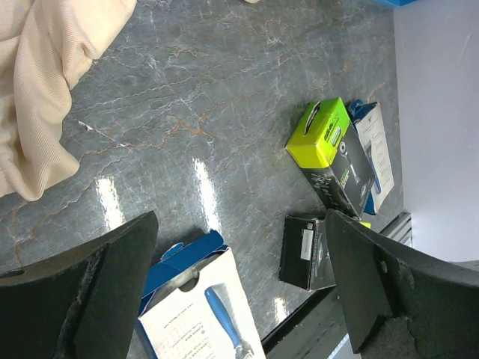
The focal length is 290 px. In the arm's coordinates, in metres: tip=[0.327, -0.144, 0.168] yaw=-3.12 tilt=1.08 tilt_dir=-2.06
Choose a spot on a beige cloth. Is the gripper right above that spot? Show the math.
Beige cloth: pixel (52, 39)
Where the gripper would land: (123, 201)
Gap right in the picture ~ -0.063 m
Gap up in the picture ~ 0.115 m
Picture right, in the arm's axes = (cos(yaw), sin(yaw)) = (cos(-3.12), sin(-3.12)) = (-1.000, -0.022)
Picture up, in the arm's axes = (-sin(yaw), cos(yaw)) = (0.022, -1.000)
Move = gap right * picture right + gap up * picture up = -0.063 * (-1.000, -0.022) + 0.115 * (0.022, -1.000) = (0.066, -0.114) m
New position = tip + move = (0.327, -0.144) + (0.066, -0.114) = (0.393, -0.258) m
Distance to move = sqrt(0.066**2 + (-0.114)**2) = 0.132 m
Lined up (within 0.02 m)? 0.132 >= 0.02, so no
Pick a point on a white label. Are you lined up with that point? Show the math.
White label: pixel (307, 246)
Where the gripper would land: (123, 201)
Gap right in the picture ~ 0.233 m
Gap up in the picture ~ -0.071 m
Picture right, in the arm's axes = (cos(yaw), sin(yaw)) = (cos(-3.12), sin(-3.12)) = (-1.000, -0.022)
Picture up, in the arm's axes = (-sin(yaw), cos(yaw)) = (0.022, -1.000)
Move = gap right * picture right + gap up * picture up = 0.233 * (-1.000, -0.022) + (-0.071) * (0.022, -1.000) = (-0.235, 0.066) m
New position = tip + move = (0.327, -0.144) + (-0.235, 0.066) = (0.092, -0.078) m
Distance to move = sqrt((-0.235)**2 + 0.066**2) = 0.244 m
Lined up (within 0.02 m)? 0.244 >= 0.02, so no
